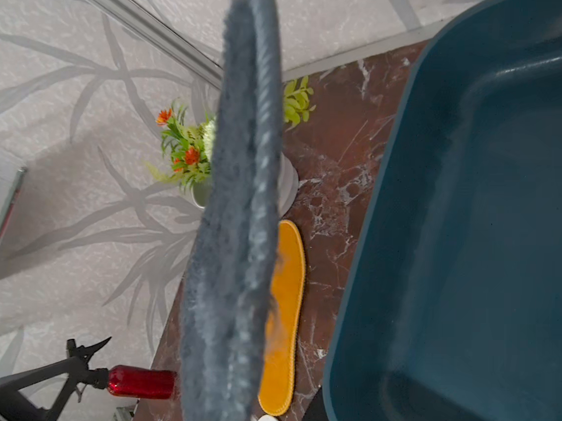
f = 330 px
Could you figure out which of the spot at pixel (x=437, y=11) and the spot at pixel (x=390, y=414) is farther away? the spot at pixel (x=437, y=11)
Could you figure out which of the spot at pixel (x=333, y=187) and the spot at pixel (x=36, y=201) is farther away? the spot at pixel (x=36, y=201)
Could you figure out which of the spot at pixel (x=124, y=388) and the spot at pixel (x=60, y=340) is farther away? the spot at pixel (x=60, y=340)
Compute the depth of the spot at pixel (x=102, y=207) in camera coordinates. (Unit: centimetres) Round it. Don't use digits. sixty-two centimetres
